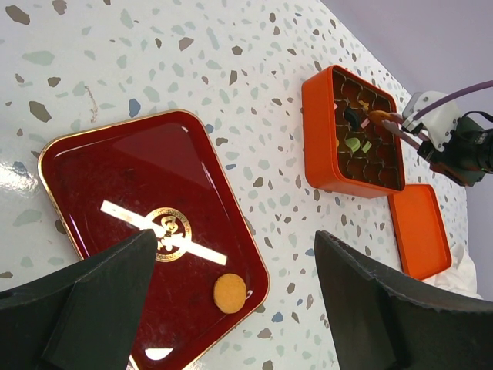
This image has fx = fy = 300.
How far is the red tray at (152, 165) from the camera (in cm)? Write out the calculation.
Physical size ≈ 24.0 cm
Edges: (109, 125), (214, 343)
Size in pixels = √((214 - 109)² + (343 - 125)²) = 242 px
Distance from the camera = focal length × physical size / size in pixels = 300 × 24.0 / 242 = 29.8 cm
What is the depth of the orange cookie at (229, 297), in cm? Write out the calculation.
Physical size ≈ 4.2 cm
Edges: (229, 274), (229, 313)
Size in pixels = 313 - 274 = 39 px
Distance from the camera = focal length × physical size / size in pixels = 300 × 4.2 / 39 = 32.3 cm
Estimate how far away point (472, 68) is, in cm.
66.6
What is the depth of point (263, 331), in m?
0.36
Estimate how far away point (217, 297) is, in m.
0.32
